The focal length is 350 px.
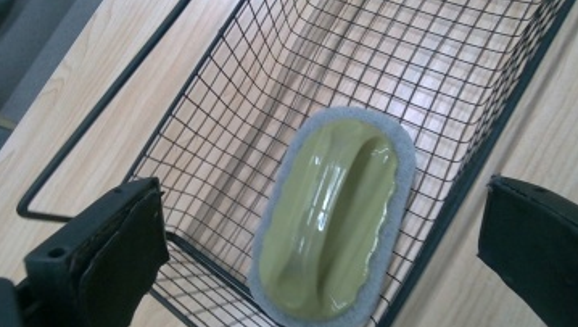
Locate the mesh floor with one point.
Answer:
(335,219)

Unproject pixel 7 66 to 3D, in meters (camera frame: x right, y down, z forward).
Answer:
(-1.091, -0.374, 1.333)

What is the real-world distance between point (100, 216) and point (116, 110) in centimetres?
27.0

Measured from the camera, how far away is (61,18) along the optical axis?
4.335 feet

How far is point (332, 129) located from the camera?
203mm

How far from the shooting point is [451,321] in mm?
194

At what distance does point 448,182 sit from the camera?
8.37 inches

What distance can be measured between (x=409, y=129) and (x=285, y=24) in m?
0.129

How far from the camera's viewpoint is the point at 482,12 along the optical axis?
234mm

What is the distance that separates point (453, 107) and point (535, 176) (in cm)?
6.1

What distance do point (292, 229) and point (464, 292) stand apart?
106 millimetres

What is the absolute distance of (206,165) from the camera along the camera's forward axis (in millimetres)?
259

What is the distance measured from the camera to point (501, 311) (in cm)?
18.8

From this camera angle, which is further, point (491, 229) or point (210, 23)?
point (210, 23)

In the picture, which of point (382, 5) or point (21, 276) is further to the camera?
point (21, 276)

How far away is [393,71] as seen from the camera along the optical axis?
9.51 inches

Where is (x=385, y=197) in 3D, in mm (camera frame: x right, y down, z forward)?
(53, 19, 194)

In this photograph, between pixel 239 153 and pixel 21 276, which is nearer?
pixel 239 153
